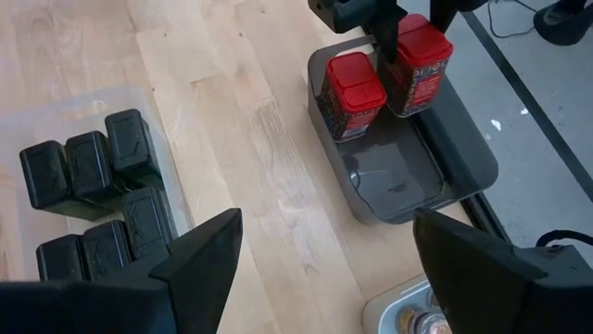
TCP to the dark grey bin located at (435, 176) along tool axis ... 0.246m
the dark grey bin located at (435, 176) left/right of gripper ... right
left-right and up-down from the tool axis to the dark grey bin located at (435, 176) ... 0.157m right / 0.084m down
